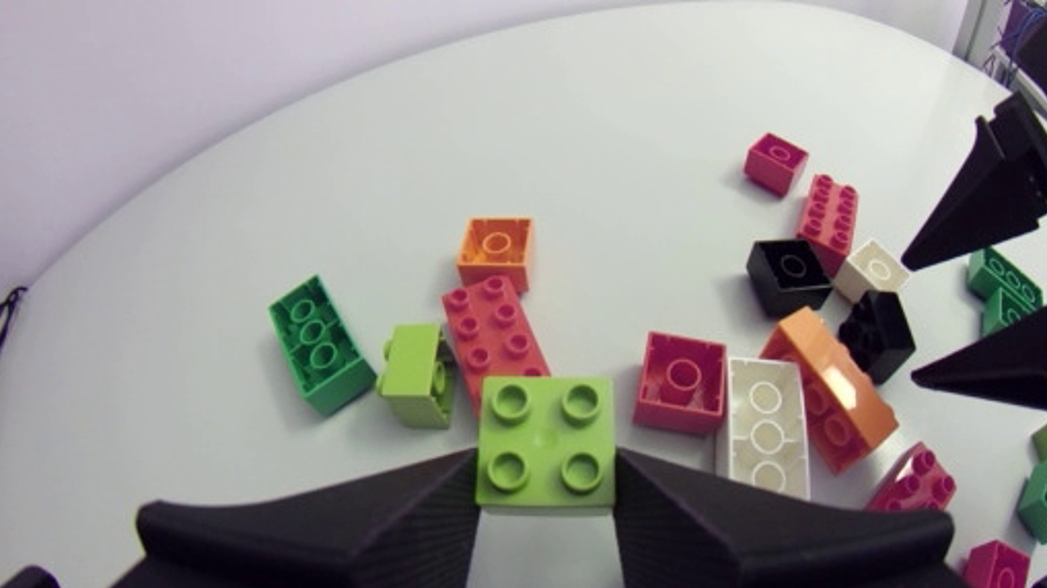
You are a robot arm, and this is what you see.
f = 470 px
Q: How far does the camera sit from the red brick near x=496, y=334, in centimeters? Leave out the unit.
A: 18.8
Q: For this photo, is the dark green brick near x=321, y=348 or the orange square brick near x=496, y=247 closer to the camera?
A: dark green brick
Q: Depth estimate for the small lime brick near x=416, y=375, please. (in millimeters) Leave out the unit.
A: 167
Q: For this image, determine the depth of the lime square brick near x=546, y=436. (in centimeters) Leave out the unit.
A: 10.6
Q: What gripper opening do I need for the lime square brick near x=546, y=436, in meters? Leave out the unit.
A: 0.031
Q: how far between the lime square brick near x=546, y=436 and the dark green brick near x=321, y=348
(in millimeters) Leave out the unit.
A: 131
